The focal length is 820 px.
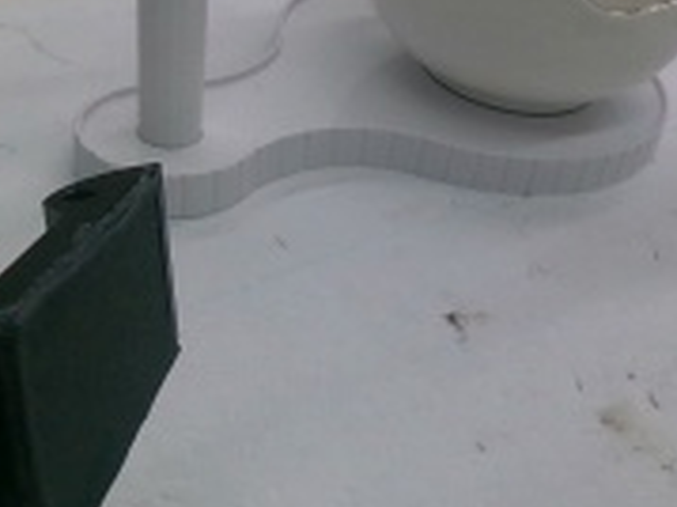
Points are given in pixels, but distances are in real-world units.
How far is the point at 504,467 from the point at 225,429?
2.64 inches

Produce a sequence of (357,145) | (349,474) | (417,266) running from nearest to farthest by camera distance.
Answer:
(349,474) → (417,266) → (357,145)

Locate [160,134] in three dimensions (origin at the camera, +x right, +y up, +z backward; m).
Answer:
(-0.054, 0.037, -0.258)

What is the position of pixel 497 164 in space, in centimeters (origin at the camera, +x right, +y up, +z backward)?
(5.6, 3.1, -28.4)

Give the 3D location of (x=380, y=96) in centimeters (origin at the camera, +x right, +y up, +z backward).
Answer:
(1.6, 5.9, -30.4)

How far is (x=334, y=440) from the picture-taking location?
0.650 ft

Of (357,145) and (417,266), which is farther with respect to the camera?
(357,145)

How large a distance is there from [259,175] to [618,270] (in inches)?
4.78

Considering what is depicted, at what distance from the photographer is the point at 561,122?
30.8cm

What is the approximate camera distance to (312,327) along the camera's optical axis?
0.227m

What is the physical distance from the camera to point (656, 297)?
0.838ft

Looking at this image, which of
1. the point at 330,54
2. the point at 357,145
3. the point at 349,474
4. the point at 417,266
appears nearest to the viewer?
the point at 349,474

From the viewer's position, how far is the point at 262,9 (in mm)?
372

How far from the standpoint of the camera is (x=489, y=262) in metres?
0.258

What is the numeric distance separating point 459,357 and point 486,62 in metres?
0.110

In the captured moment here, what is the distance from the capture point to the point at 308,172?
28.3 cm

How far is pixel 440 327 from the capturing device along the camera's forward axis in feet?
0.764

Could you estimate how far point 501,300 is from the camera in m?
0.245

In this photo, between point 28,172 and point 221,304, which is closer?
point 221,304

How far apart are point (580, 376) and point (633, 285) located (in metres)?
0.049

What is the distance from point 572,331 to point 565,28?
0.098 metres

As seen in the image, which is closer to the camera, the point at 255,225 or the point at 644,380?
the point at 644,380

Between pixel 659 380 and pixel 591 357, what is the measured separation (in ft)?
0.065
